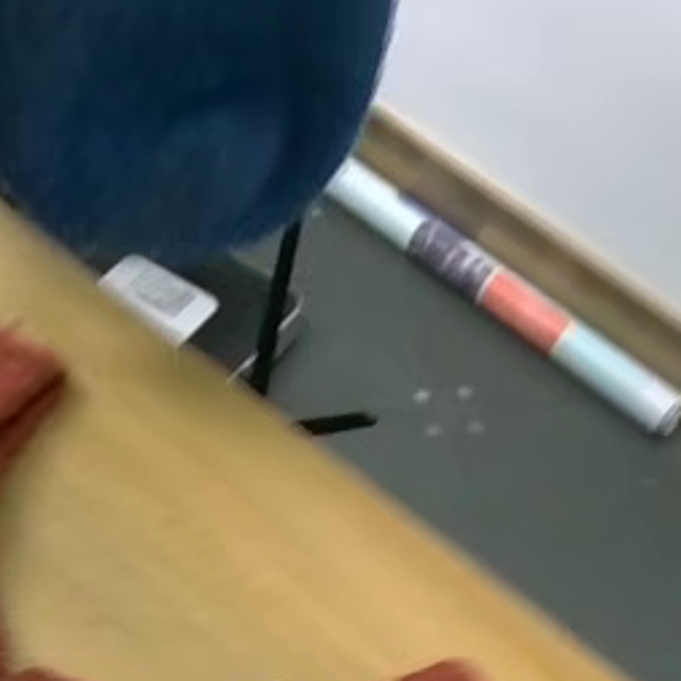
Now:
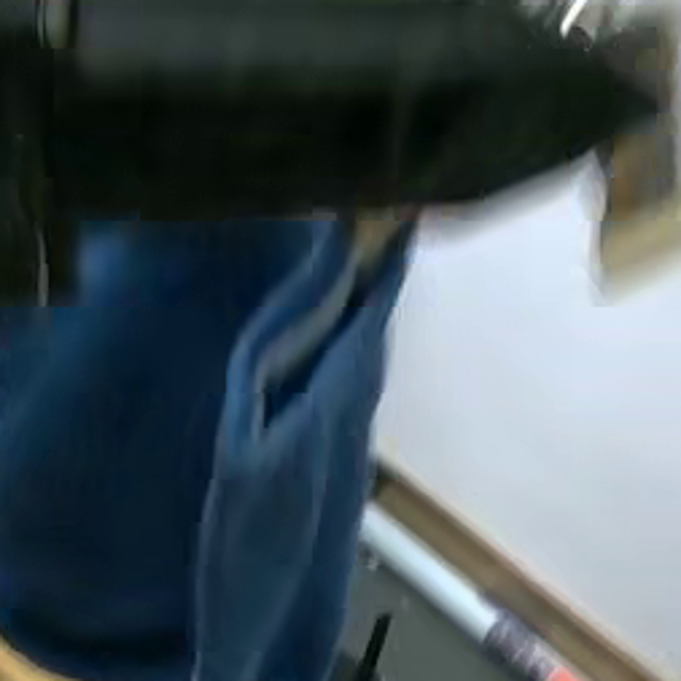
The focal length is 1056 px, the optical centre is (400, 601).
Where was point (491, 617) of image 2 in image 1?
[415, 220]
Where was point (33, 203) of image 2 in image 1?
moved
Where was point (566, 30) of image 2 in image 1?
out of view
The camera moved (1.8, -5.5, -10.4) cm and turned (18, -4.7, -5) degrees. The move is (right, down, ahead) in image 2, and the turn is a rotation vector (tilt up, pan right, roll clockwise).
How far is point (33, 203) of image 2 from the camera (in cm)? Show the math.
In image 1: it moved, so can't triangulate
Depth ≈ 11.2 cm
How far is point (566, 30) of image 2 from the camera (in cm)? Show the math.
In image 1: out of view, so can't triangulate
Depth ≈ 12.3 cm
